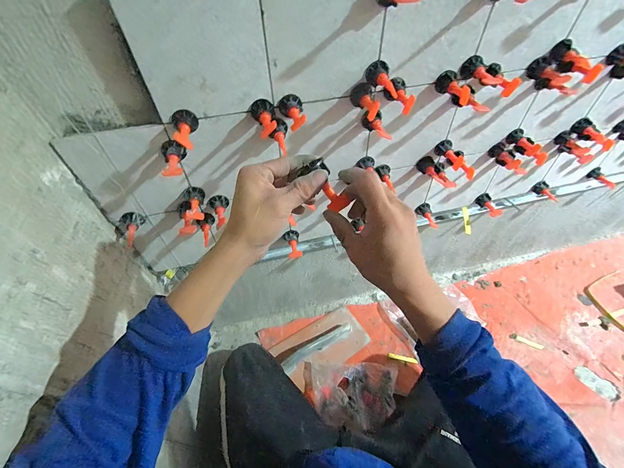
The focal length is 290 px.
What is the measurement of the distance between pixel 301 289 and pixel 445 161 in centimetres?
49.2

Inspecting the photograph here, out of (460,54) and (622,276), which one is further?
(622,276)

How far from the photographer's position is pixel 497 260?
0.996 metres

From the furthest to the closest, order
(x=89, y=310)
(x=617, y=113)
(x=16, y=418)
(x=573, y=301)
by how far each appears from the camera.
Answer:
(x=573, y=301) > (x=617, y=113) > (x=89, y=310) > (x=16, y=418)

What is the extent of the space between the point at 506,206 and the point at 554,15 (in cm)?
44.3

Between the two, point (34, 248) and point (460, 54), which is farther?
point (460, 54)

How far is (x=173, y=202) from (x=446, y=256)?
2.512ft

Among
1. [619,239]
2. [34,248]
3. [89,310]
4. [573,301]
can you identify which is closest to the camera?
[34,248]

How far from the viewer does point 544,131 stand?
22.72 inches

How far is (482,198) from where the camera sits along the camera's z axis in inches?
26.54

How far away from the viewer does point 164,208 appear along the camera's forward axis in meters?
0.491

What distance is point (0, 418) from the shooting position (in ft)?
0.793

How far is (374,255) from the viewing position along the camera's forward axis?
11.09 inches

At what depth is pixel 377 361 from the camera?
809 millimetres

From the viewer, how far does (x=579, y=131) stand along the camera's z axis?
1.903ft

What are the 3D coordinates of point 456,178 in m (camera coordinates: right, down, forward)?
(0.299, -0.114, 0.608)

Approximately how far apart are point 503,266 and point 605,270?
314mm

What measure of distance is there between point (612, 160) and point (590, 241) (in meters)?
0.495

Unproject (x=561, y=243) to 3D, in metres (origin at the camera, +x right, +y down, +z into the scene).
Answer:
(0.868, 0.033, 1.020)

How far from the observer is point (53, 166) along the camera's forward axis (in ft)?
1.222

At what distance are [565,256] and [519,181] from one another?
0.572 metres

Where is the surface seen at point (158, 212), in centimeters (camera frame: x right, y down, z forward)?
(-25.9, -3.6, 49.5)

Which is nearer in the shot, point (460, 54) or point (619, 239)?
point (460, 54)
